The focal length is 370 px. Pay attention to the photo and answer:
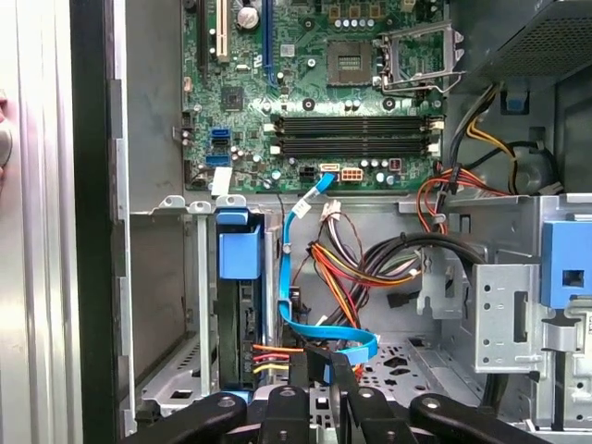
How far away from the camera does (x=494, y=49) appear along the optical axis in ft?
0.85

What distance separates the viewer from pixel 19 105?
1.219 ft

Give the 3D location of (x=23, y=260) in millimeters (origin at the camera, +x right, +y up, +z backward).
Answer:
(-285, -35, -379)

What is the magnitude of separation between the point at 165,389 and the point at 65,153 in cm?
27.7

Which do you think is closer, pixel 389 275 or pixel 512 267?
pixel 512 267

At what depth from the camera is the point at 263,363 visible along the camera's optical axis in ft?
0.69

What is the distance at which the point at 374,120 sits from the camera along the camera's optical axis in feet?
1.10

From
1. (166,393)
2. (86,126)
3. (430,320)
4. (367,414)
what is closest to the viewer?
(367,414)

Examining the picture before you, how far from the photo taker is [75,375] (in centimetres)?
38.3

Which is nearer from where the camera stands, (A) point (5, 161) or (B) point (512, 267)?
(B) point (512, 267)

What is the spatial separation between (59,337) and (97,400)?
230mm

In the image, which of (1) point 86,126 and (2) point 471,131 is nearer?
(1) point 86,126

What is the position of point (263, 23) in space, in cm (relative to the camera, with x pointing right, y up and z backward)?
(-3.1, 18.9, -33.8)

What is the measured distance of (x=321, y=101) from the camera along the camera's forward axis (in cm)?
34.3

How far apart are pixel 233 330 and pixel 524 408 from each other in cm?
17.6

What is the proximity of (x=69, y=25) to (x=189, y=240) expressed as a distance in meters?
0.21

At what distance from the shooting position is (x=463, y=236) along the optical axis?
29.9cm

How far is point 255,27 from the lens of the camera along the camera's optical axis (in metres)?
0.34

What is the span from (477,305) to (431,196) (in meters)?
0.16

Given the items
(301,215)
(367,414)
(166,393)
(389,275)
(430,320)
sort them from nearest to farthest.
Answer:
(367,414) < (166,393) < (301,215) < (389,275) < (430,320)

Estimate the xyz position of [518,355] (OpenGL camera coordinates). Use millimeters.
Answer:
(123, -71, -200)

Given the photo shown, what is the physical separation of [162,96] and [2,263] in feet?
0.84

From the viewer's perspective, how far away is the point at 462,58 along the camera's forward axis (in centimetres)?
31.0
